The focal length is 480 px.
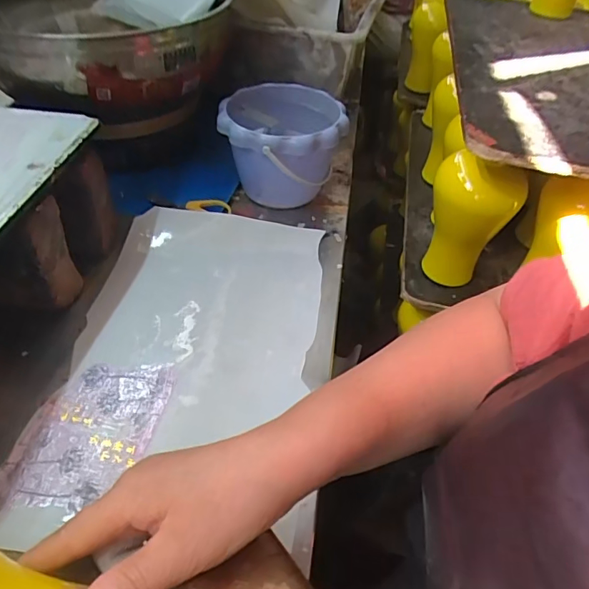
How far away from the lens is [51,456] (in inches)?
14.83

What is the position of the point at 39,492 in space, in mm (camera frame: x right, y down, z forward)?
(-192, 149, 356)

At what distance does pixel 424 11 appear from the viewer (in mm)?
1040

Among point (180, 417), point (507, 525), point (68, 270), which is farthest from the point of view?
point (68, 270)

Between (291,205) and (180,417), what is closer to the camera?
(180,417)

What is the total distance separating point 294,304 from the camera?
1.671ft

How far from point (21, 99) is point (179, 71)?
0.186 m

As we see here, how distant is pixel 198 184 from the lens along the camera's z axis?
2.335 feet

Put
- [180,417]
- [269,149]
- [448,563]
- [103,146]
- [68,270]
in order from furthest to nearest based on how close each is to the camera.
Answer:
1. [103,146]
2. [269,149]
3. [68,270]
4. [180,417]
5. [448,563]

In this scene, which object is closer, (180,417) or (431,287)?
(180,417)

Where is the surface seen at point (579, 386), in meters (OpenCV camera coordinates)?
(0.116, 0.037, 0.193)

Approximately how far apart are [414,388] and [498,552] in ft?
0.360

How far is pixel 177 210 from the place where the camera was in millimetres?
580

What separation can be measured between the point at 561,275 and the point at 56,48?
50.0 centimetres

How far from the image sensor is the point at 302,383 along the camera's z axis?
0.439m

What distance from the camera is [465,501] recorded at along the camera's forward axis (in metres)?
0.226

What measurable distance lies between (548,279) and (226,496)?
0.234m

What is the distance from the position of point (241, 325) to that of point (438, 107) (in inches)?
19.77

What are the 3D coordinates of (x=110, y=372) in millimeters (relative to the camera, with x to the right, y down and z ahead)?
(-168, 71, 432)

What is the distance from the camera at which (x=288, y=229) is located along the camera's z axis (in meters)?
0.586

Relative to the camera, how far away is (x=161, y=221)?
573 mm

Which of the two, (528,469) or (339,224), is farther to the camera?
(339,224)

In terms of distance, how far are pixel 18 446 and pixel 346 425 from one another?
0.279m
